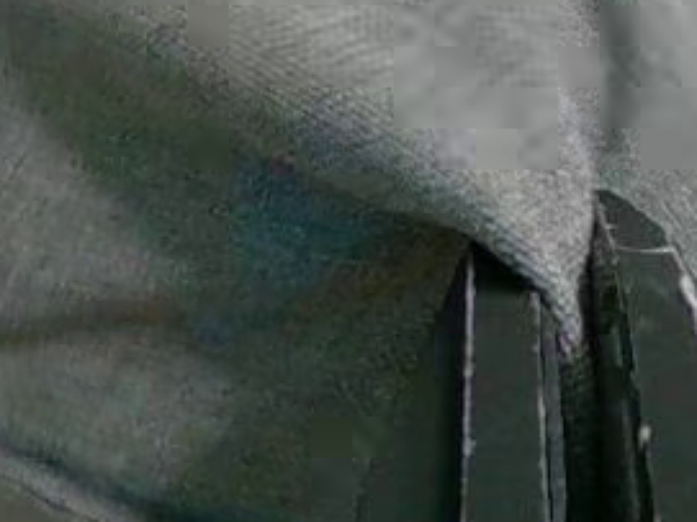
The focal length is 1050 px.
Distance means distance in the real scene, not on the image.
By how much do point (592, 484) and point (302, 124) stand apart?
3.9 cm

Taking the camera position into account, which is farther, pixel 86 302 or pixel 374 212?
pixel 86 302

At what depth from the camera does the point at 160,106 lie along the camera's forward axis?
10.8 cm

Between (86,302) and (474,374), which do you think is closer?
(474,374)

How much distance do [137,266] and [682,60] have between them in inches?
2.67

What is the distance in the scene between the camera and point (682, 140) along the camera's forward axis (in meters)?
0.12

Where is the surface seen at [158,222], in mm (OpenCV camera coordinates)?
(-20, -5, 116)

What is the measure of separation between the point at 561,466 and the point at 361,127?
34 millimetres

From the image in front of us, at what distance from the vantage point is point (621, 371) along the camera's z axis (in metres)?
0.08

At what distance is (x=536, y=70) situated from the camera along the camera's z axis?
100 millimetres

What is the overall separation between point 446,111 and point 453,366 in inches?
0.96

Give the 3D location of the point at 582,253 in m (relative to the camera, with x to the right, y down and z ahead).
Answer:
(0.020, -0.001, 0.088)

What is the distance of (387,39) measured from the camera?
9.7cm

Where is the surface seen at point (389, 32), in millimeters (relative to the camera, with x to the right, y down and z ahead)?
(4, -22, 98)

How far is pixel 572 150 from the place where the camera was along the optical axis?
9.4 cm

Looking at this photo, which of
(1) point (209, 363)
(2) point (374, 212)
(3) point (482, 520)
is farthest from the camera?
(1) point (209, 363)

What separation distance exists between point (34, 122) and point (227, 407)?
38mm

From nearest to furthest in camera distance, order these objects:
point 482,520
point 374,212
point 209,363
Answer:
point 482,520
point 374,212
point 209,363

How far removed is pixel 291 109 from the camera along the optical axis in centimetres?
9.4

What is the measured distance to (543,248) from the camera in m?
0.09

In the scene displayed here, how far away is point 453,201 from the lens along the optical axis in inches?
3.41

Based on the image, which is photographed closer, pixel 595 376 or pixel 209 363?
pixel 595 376
